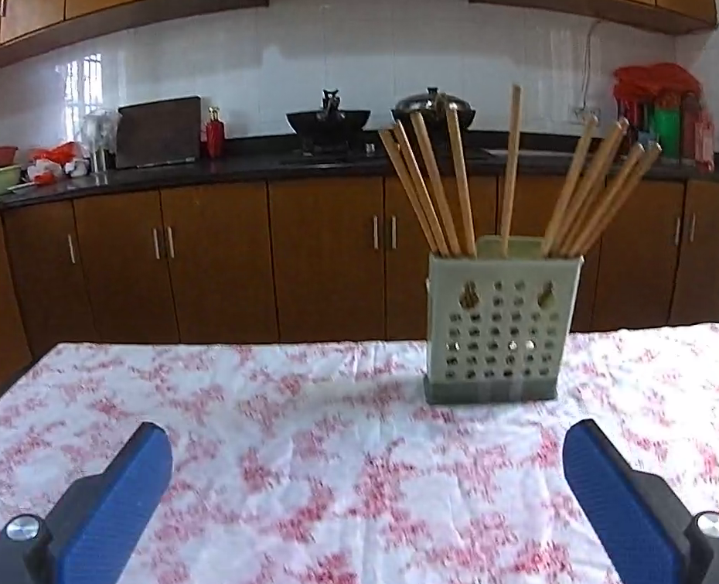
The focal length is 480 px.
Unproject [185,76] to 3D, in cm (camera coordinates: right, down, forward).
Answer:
(-78.8, -97.2, 189.6)

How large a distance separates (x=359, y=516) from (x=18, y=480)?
0.939 ft

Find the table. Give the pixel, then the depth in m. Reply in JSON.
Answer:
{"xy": [294, 410], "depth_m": 0.427}

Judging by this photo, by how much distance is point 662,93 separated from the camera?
1.67 metres

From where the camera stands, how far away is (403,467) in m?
0.35

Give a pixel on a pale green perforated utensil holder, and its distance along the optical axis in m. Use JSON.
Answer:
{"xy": [502, 326], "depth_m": 0.400}

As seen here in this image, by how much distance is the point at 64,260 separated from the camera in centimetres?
156.4

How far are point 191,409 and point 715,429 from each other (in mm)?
503

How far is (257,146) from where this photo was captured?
1.97m

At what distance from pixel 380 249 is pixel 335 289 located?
0.21m

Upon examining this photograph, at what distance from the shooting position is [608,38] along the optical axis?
1823 mm

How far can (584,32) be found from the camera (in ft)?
5.98

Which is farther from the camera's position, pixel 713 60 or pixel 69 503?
pixel 713 60

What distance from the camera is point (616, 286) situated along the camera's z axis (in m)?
1.62

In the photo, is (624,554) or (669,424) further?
(669,424)

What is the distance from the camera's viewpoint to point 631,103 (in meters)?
1.80

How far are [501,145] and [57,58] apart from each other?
7.327 ft

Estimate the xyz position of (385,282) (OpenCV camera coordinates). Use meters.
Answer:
(0.088, -0.032, 1.610)

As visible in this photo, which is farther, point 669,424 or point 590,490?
point 669,424
